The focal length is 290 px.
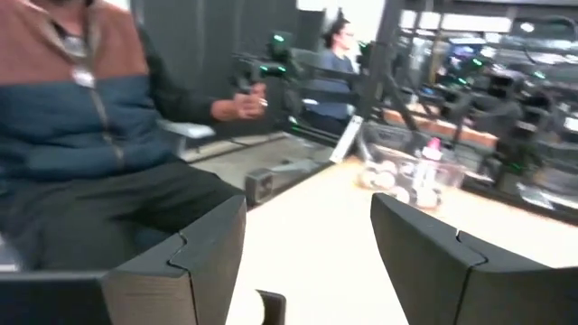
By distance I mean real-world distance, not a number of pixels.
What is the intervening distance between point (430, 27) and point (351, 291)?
379.1 centimetres

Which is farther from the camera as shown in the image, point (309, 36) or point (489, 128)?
point (309, 36)

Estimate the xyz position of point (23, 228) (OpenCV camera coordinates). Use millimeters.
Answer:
(-604, 157, 664)

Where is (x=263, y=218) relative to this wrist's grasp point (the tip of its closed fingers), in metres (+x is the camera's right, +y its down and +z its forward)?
(-0.048, 0.070, 0.340)

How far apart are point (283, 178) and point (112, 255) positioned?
39.9 cm

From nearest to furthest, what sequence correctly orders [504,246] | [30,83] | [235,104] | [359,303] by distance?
[359,303] < [504,246] < [30,83] < [235,104]

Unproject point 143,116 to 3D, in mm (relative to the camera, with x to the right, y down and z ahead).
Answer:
(-428, -128, 866)

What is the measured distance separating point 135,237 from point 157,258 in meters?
0.760

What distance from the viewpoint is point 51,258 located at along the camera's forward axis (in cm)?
59.6

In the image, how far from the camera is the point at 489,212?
0.599m

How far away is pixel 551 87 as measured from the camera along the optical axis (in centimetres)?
56.6

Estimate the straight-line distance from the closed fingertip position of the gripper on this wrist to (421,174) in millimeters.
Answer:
460

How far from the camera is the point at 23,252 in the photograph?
0.640 meters

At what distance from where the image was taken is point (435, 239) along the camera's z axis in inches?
2.74

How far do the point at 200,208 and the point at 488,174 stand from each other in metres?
0.784

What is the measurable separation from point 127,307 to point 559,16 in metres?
4.766

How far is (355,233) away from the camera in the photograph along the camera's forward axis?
450 millimetres

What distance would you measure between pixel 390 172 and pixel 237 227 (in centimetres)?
48.3

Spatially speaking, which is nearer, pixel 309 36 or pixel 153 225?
pixel 153 225

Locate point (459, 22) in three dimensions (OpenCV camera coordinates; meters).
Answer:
(1.983, -1.600, 3.379)

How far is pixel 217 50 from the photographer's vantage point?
294.3cm

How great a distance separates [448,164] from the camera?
1.651 feet

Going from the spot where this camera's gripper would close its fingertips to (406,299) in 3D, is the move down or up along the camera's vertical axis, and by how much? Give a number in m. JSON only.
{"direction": "down", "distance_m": 0.021}

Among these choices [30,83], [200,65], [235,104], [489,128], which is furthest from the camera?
[200,65]

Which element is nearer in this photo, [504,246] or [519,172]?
[504,246]

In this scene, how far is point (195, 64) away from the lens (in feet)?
9.163

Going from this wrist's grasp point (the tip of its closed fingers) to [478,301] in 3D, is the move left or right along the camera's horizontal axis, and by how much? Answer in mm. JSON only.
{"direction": "right", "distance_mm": 26}
